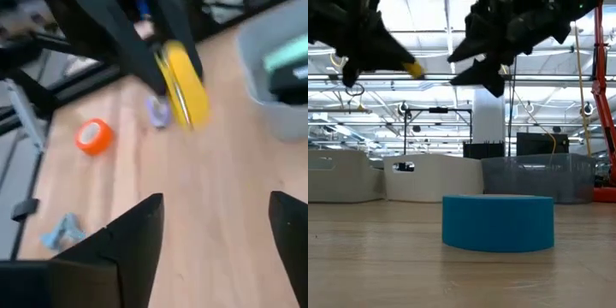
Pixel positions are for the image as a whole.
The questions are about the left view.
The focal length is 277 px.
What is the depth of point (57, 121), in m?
0.585
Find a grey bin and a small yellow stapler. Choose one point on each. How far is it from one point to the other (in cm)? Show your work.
Grey bin: at (290, 111), depth ≈ 27.4 cm
Small yellow stapler: at (184, 86), depth ≈ 13.2 cm
Difference in the image plane ≈ 10.3 cm
Depth difference = 27.4 - 13.2 = 14.2 cm
Distance = sqrt(difference in the image plane^2 + depth difference^2) = sqrt(10.3^2 + 14.2^2) = 17.5 cm
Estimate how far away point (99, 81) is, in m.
0.561
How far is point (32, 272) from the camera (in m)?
0.035
